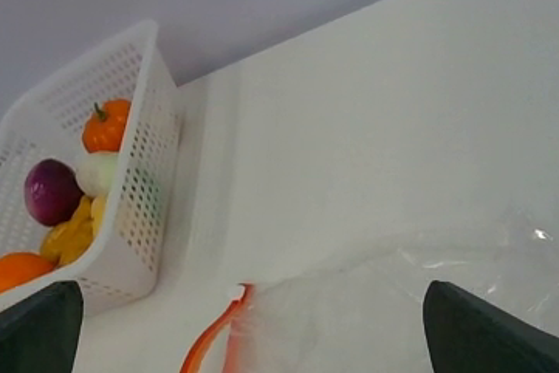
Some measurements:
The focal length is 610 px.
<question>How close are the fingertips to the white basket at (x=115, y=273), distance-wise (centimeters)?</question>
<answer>39.3</answer>
